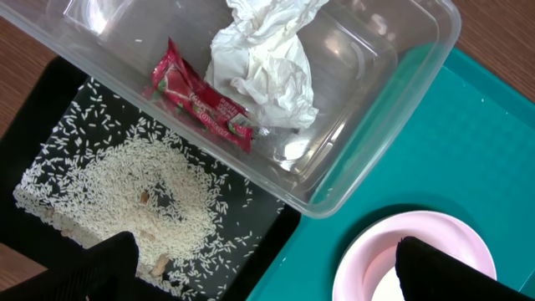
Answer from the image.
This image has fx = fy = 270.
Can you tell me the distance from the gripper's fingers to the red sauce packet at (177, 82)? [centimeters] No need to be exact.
21 cm.

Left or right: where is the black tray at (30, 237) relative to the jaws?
Left.

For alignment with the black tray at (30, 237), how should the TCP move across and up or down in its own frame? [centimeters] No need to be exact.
Left 25 cm, then down 14 cm.

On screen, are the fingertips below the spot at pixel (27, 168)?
Yes.

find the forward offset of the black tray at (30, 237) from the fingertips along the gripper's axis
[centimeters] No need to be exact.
14 cm.

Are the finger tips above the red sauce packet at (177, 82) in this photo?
No.

